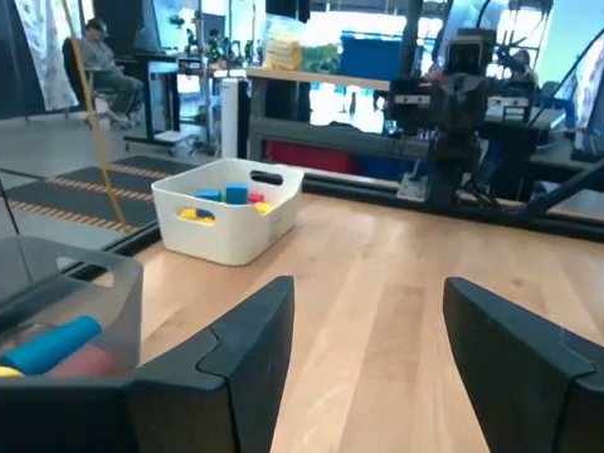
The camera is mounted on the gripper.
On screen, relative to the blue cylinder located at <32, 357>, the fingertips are higher.
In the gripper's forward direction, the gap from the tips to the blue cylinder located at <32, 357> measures 0.138 meters.
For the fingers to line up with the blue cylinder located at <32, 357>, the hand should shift 0.219 meters to the left.
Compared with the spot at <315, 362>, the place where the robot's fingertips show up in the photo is higher.
